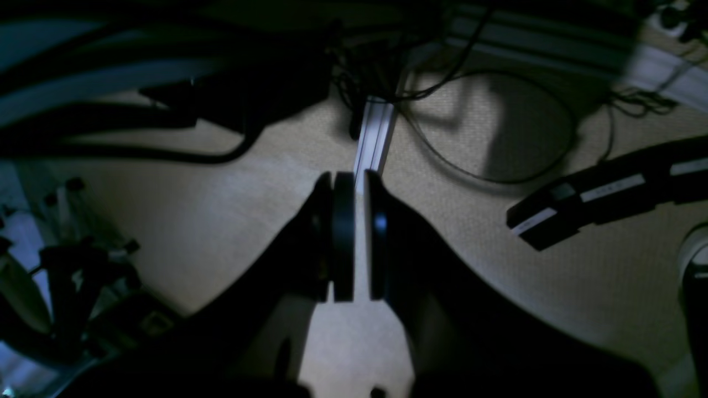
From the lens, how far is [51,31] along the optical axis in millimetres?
124

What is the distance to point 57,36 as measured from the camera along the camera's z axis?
0.13 m

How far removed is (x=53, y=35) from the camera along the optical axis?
125 mm

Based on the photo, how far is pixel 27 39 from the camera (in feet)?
0.39
